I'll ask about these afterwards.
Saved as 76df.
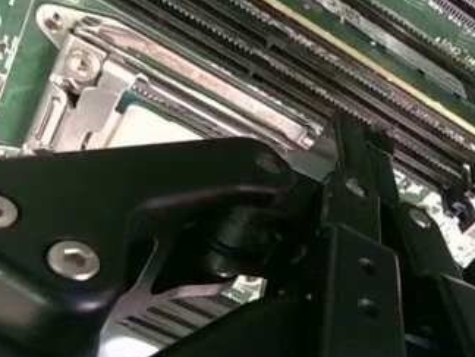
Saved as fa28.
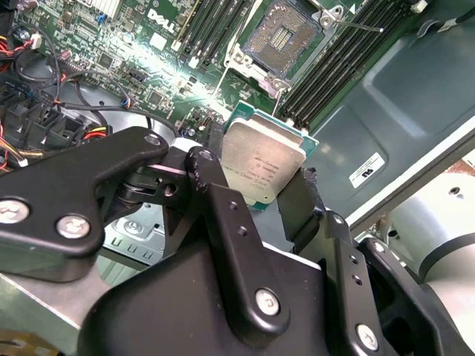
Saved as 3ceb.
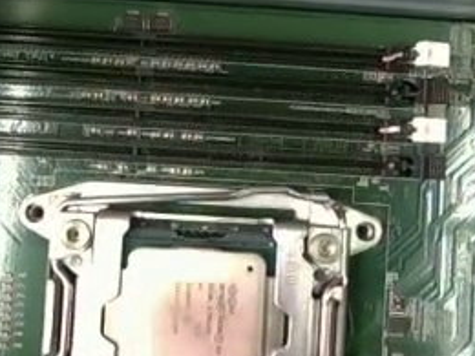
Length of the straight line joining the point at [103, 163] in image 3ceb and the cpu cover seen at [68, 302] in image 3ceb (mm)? ~39 millimetres
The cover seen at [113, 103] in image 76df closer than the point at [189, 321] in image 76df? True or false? true
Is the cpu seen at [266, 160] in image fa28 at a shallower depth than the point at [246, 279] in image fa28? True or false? false
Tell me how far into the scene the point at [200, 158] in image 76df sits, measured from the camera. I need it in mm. Estimated at 106 millimetres.
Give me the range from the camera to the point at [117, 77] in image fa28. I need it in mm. It's roughly 299 millimetres from the lens.
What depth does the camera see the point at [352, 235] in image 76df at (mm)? That's 98 millimetres.
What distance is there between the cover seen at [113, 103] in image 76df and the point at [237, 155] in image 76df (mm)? Around 74 millimetres.
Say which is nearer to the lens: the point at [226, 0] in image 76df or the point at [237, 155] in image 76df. Looks like the point at [237, 155] in image 76df.
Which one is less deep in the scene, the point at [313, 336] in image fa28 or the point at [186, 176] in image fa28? The point at [313, 336] in image fa28 sits closer.
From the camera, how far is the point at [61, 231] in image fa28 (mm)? The depth is 60 millimetres.
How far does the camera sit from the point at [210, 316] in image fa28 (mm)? The camera is 62 millimetres from the point at [210, 316] in image fa28.
